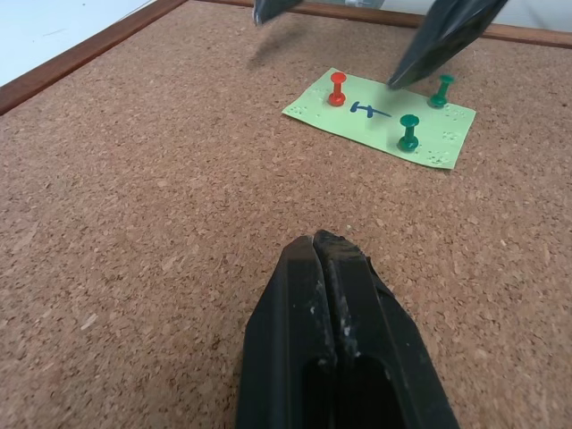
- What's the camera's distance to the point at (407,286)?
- Approx. 10.0 cm.
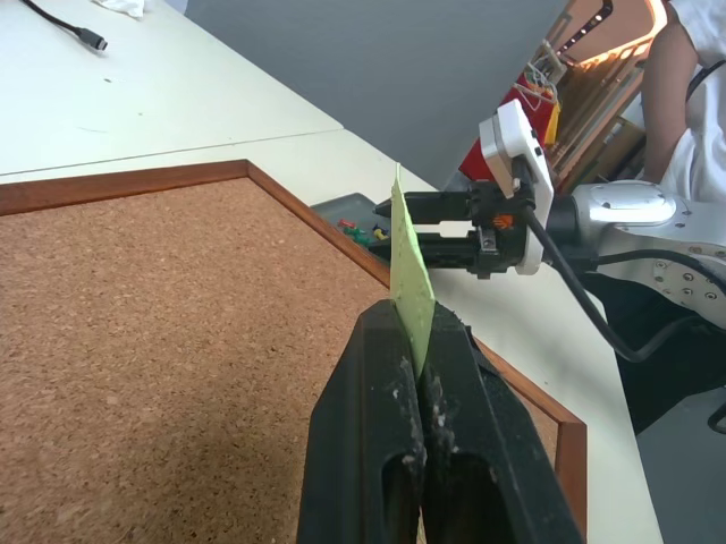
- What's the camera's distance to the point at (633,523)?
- Approx. 25.0 cm.
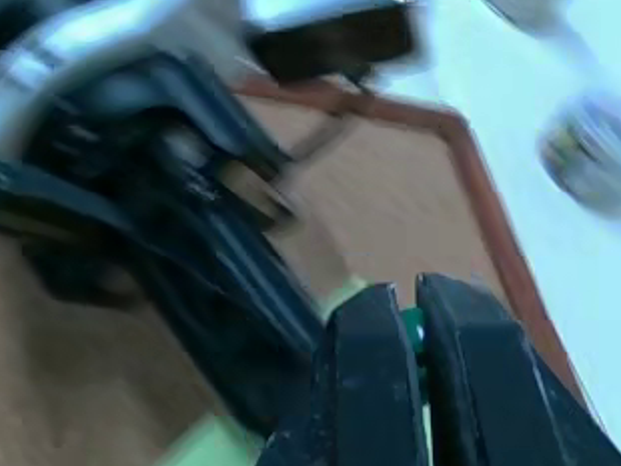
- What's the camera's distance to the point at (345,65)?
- Approx. 20.1 cm.
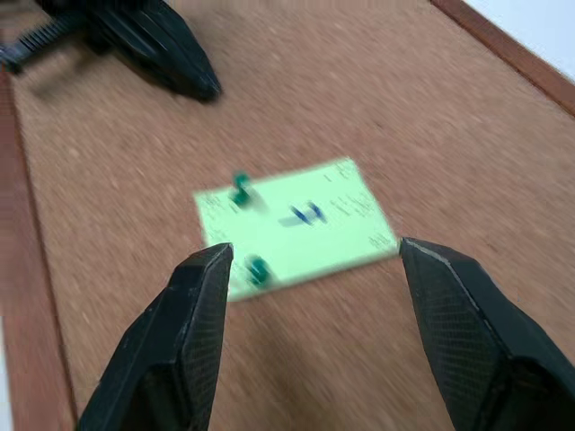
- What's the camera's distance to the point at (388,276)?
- Approx. 14.2 cm.
